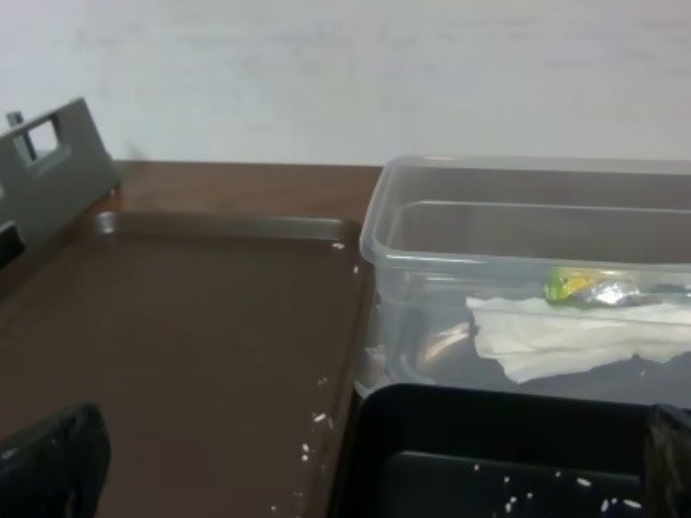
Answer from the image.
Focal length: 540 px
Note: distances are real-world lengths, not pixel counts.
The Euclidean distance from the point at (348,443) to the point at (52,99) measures 59.6 cm.
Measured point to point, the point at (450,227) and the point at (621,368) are 14.5 cm apart.
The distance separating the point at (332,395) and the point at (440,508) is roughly 9.2 cm.
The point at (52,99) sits 65.1 cm from the camera.
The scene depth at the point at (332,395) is 32.2 cm.
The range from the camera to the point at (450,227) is 38.8 cm.
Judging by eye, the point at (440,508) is 25.7 cm from the camera.
